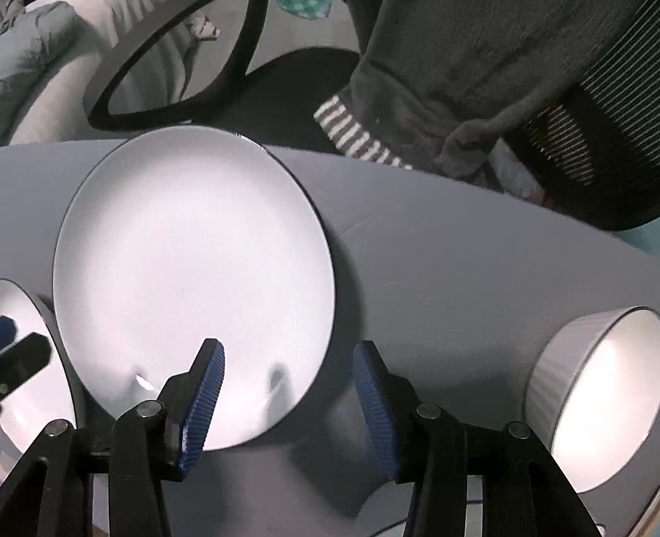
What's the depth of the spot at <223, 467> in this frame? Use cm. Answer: 17.6 centimeters from the camera.
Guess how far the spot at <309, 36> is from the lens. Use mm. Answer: That's 849 millimeters.
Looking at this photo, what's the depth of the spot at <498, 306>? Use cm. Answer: About 16.8 centimeters from the camera.
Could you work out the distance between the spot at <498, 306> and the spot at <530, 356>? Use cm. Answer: 4.2 centimeters or so.
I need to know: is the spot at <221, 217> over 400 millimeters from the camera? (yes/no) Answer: no
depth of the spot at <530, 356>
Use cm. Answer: Estimated at 16.7 centimeters.
